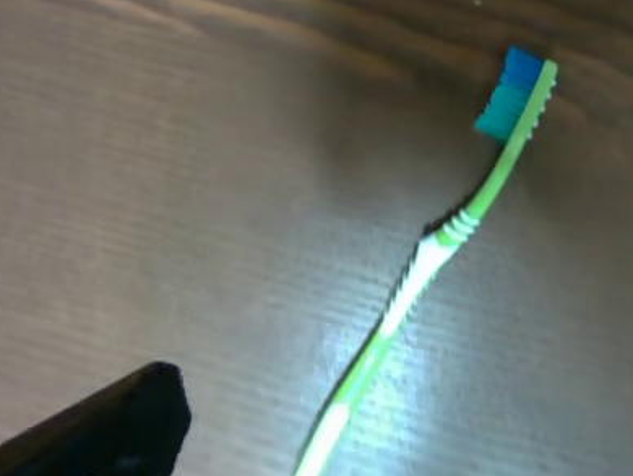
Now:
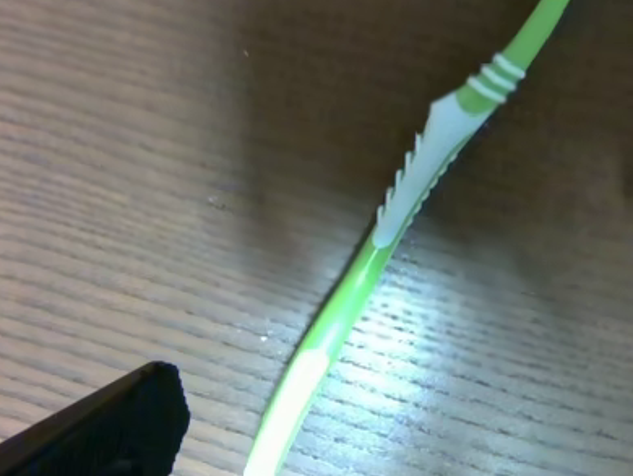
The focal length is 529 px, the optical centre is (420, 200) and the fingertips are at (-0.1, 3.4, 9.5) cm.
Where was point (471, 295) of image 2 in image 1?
[449, 366]
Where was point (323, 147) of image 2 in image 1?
[349, 266]
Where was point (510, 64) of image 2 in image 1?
[469, 217]
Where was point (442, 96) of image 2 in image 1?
[426, 237]
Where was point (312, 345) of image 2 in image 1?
[337, 402]
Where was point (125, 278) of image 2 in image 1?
[203, 355]
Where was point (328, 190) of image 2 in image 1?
[351, 295]
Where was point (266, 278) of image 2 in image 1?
[306, 356]
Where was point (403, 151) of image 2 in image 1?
[402, 272]
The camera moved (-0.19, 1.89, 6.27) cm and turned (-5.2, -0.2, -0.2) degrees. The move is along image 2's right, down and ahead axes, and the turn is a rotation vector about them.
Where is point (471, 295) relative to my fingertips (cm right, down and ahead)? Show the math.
In image 1: (449, 366)
Lens distortion: small
Corrected for the turn = (449, 366) rotated by (5.2, 0.2, 0.2) degrees = (450, 315)
Disparity in x = 450 - 471 = -21 px
Pixels from centre = 450 - 420 = 30 px
Depth = (focal length * move right - pixels from centre * move ahead) / disparity = (529 * (-0.19) - 30 * 6.27) / (-21) = (-100.51 - 188.1) / (-21) = -288.61 / (-21) = 13.7 cm
Right of the camera = (x - centre x) * depth / focal length = (471 - 420) * 13.7 / 529 = 1.3 cm
Down from the camera = (y - centre y) * depth / focal length = (295 - 200) * 13.7 / 529 = 2.5 cm
Offset = (right, down, depth) - fingertips = (1.3, 2.5, 13.7) - (-0.1, 3.4, 9.5) = (1.4, -0.9, 4.2) cm
Between the fingers? no
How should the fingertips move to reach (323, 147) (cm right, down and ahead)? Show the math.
In image 1: (349, 266)
Lens distortion: small
Corrected for the turn = (349, 266) rotated by (5.2, 0.2, 0.2) degrees = (351, 217)
Disparity in y = 217 - 147 = 70 px
Pixels from centre = 217 - 200 = 17 px
Depth = (focal length * move down - pixels from centre * move ahead) / disparity = (529 * 1.89 - 17 * 6.27) / 70 = (999.81 - 106.59) / 70 = 893.22 / 70 = 12.8 cm
Right of the camera = (x - centre x) * depth / focal length = (323 - 420) * 12.8 / 529 = -2.3 cm
Down from the camera = (y - centre y) * depth / focal length = (147 - 200) * 12.8 / 529 = -1.3 cm
Offset = (right, down, depth) - fingertips = (-2.3, -1.3, 12.8) - (-0.1, 3.4, 9.5) = (-2.2, -4.7, 3.3) cm
Between the fingers? no
